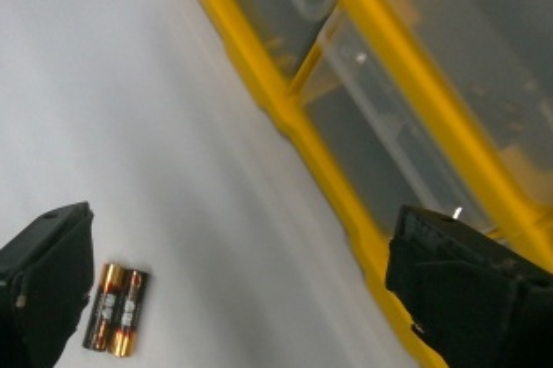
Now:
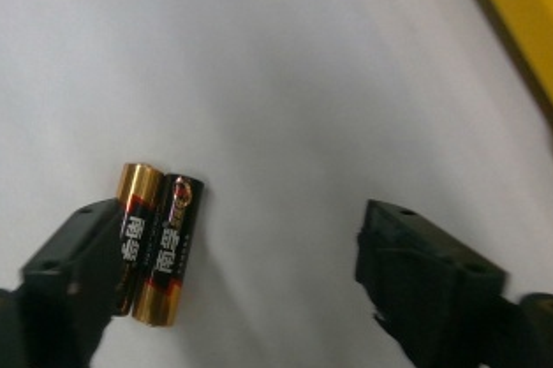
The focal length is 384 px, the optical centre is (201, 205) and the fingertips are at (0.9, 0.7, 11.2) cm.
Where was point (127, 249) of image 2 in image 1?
[105, 313]
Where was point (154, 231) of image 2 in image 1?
[120, 302]
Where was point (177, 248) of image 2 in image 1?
[133, 311]
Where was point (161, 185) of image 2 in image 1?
[124, 276]
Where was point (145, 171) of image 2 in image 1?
[116, 268]
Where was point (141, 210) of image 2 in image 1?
[113, 290]
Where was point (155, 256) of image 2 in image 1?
[121, 316]
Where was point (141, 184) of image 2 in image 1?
[114, 275]
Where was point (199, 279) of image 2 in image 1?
[148, 329]
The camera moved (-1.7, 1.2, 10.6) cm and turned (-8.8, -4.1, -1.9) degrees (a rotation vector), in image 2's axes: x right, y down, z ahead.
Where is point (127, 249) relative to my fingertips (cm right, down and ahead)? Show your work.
Match in image 1: (105, 313)
Lens distortion: small
Without the rotation = (105, 313) rotated by (8.8, 4.1, 1.9) degrees = (134, 248)
Disparity in x = 134 - 127 = 7 px, too small to triangulate
Depth by eye ~ 12.4 cm
Right of the camera = (x - centre x) * depth / focal length = (127 - 201) * 12.4 / 384 = -2.4 cm
Down from the camera = (y - centre y) * depth / focal length = (249 - 205) * 12.4 / 384 = 1.4 cm
Offset = (right, down, depth) - fingertips = (-2.4, 1.4, 12.4) - (0.9, 0.7, 11.2) = (-3.3, 0.7, 1.2) cm
Between the fingers? maybe
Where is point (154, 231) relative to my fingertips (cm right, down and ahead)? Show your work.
Match in image 1: (120, 302)
Lens distortion: small
Without the rotation = (120, 302) rotated by (8.8, 4.1, 1.9) degrees = (148, 238)
Disparity in y = 238 - 231 = 7 px, too small to triangulate
Depth by eye ~ 12.5 cm
Right of the camera = (x - centre x) * depth / focal length = (154 - 201) * 12.5 / 384 = -1.5 cm
Down from the camera = (y - centre y) * depth / focal length = (231 - 205) * 12.5 / 384 = 0.8 cm
Offset = (right, down, depth) - fingertips = (-1.5, 0.8, 12.5) - (0.9, 0.7, 11.2) = (-2.4, 0.1, 1.3) cm
Between the fingers? maybe
